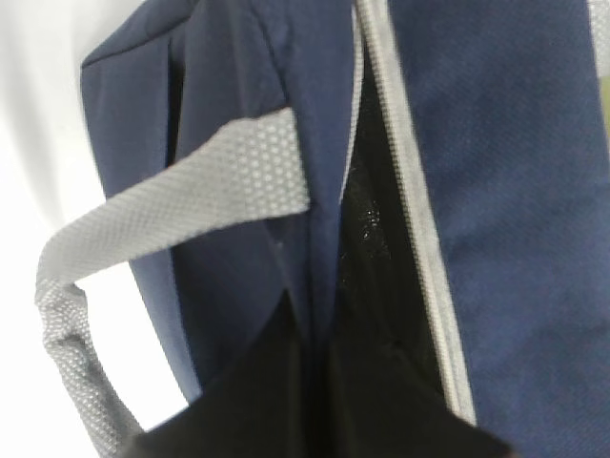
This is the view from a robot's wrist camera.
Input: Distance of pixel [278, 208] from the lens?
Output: Its depth is about 0.093 m.
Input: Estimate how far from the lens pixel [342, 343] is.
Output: 0.090 m from the camera.
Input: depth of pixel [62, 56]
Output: Somewhere near 0.264 m.
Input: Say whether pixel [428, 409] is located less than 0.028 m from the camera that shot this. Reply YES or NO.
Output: NO
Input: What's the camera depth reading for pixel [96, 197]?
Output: About 0.276 m from the camera.
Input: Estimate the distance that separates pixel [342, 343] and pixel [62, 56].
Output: Best guess: 0.251 m.
